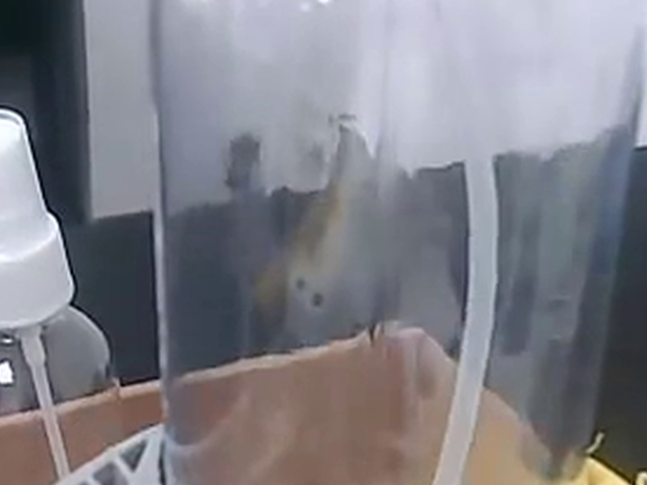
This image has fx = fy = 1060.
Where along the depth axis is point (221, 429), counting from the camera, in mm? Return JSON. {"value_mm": 101}
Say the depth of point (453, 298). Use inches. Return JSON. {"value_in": 3.6}
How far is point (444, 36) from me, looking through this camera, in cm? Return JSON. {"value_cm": 8.4}
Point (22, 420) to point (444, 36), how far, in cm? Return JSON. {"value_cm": 16.9}
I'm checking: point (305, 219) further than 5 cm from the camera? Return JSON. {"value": true}
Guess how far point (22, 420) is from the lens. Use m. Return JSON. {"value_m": 0.226}
